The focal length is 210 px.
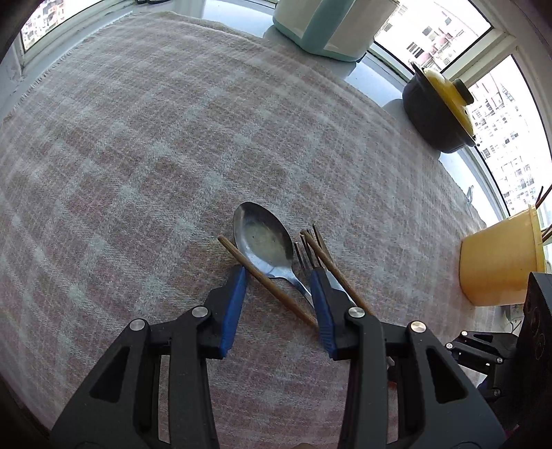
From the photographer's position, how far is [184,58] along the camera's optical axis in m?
0.162

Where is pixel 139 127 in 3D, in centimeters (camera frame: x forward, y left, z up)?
(12.8, 10.6, 7.0)

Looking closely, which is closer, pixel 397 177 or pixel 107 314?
pixel 107 314

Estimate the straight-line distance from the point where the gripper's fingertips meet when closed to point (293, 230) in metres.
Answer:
0.032

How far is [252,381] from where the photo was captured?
10.5cm

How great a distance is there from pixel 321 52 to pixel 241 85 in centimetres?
15.3

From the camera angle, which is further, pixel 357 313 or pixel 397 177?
pixel 397 177

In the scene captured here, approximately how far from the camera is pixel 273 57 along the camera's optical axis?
0.202m

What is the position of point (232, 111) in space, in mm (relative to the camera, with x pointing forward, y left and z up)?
(158, 37, 89)

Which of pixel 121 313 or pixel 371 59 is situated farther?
pixel 371 59

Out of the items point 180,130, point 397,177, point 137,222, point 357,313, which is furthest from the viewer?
point 397,177

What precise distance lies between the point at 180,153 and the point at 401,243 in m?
0.204

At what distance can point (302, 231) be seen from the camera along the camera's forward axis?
138 millimetres

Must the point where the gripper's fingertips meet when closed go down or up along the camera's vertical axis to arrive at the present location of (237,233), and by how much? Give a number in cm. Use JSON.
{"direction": "up", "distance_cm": 2.6}

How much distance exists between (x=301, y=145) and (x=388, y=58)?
15.89 inches

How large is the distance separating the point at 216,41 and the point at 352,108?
0.609ft

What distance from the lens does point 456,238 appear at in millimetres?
226

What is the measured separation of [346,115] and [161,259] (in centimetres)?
22.1

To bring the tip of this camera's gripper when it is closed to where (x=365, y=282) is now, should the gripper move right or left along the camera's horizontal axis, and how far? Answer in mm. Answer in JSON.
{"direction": "right", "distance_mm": 70}

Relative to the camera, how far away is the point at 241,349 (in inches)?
4.35

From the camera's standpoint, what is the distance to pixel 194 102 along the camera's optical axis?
0.488 feet

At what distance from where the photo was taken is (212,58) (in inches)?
6.77

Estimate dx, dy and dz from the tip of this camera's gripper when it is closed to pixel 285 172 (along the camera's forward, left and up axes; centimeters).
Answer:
(2.6, -0.7, 6.9)

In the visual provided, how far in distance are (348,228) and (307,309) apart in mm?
70

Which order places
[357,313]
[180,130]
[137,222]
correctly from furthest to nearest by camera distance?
[180,130], [137,222], [357,313]

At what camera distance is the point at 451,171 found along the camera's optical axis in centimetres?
28.5

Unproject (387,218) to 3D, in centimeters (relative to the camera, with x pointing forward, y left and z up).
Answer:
(18.0, -10.3, 0.0)
